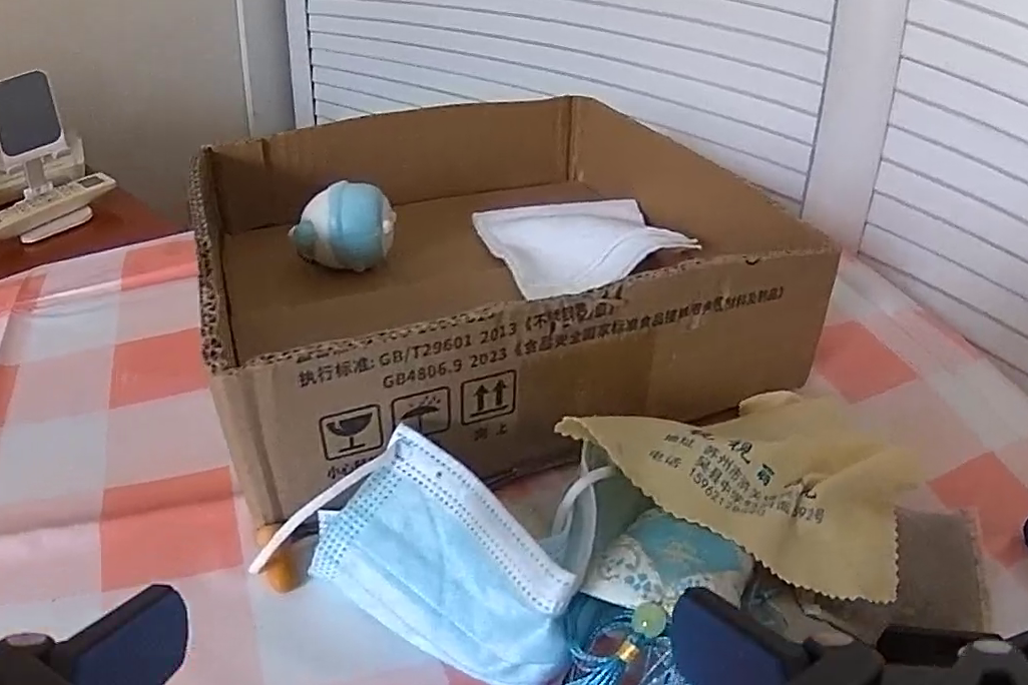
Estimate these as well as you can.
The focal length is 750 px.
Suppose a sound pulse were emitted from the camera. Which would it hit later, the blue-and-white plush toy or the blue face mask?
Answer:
The blue-and-white plush toy
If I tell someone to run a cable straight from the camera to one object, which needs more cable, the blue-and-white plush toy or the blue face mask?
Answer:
The blue-and-white plush toy
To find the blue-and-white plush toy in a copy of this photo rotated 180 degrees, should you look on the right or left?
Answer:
Right
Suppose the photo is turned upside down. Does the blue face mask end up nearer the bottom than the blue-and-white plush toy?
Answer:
No
